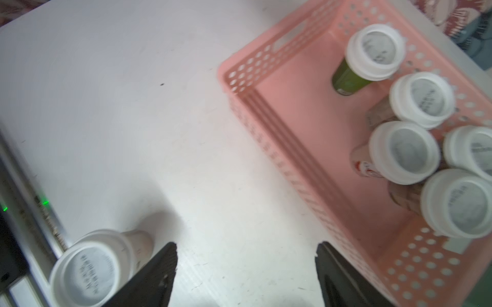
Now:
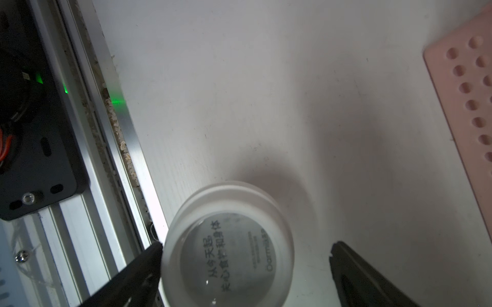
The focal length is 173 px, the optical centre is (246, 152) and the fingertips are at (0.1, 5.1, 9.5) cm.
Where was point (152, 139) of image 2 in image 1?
[71, 217]
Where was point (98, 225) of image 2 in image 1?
[39, 293]
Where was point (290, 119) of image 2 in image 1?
[159, 174]
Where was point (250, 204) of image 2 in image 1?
[99, 241]
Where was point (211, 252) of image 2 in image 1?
[85, 274]
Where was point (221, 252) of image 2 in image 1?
[92, 271]
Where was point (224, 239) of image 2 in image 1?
[92, 263]
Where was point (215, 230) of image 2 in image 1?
[84, 260]
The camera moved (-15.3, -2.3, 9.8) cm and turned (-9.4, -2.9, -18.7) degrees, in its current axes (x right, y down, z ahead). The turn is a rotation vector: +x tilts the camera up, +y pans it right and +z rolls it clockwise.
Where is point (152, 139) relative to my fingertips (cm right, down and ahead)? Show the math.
In image 1: (71, 217)
Lens distortion: small
Without the rotation = (71, 217) rotated by (9.4, 2.9, 18.7) degrees = (85, 131)
Parallax in x = 85 − 152 = -67 px
Pixels from centre = 85 − 246 = -161 px
Depth = (focal length × move right − pixels from centre × move ahead) / parallax = (173 × (-15.3) − (-161) × 9.8) / (-67) = (-2646.9 − (-1577.8)) / (-67) = -1069.1 / (-67) = 16.0 cm
Right of the camera = (x − centre x) × depth / focal length = (152 − 246) × 16.0 / 173 = -8.7 cm
Down from the camera = (y − centre y) × depth / focal length = (139 − 152) × 16.0 / 173 = -1.2 cm
Offset = (right, down, depth) − fingertips = (-8.7, -1.2, 16.0) − (0.1, 5.1, 9.5) = (-8.8, -6.3, 6.5) cm
If I closed now, would that point be between the fingertips? no
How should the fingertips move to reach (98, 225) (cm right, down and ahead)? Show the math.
In image 1: (39, 293)
Lens distortion: small
Without the rotation = (39, 293) rotated by (9.4, 2.9, 18.7) degrees = (49, 185)
Parallax in x = 49 − 98 = -49 px
Pixels from centre = 49 − 246 = -197 px
Depth = (focal length × move right − pixels from centre × move ahead) / parallax = (173 × (-15.3) − (-197) × 9.8) / (-49) = (-2646.9 − (-1930.6)) / (-49) = -716.3 / (-49) = 14.6 cm
Right of the camera ≈ -12.5 cm
Down from the camera ≈ 5.9 cm
Offset = (right, down, depth) − fingertips = (-12.5, 5.9, 14.6) − (0.1, 5.1, 9.5) = (-12.6, 0.8, 5.1) cm
If I closed now, would that point be between the fingertips? no
